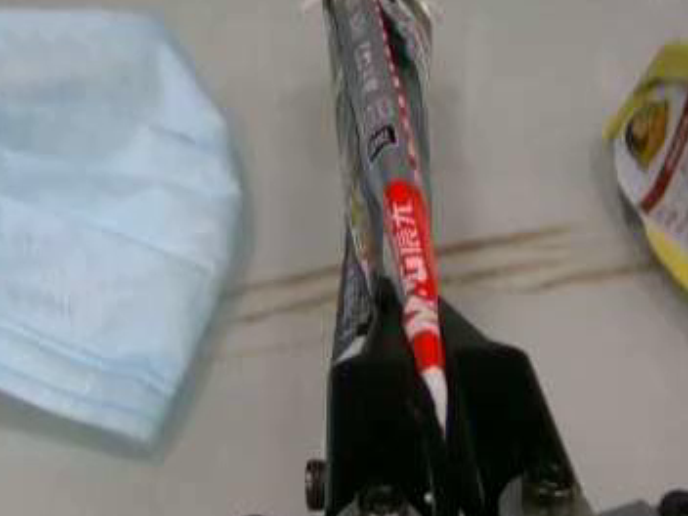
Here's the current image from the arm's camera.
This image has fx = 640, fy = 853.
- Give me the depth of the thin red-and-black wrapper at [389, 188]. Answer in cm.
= 13.9
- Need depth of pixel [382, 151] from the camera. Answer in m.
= 0.145
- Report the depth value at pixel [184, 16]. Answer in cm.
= 31.1
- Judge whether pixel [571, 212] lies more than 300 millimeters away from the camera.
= nope
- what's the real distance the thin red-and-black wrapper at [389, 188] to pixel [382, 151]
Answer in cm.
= 0.9
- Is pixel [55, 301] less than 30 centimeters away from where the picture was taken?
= yep
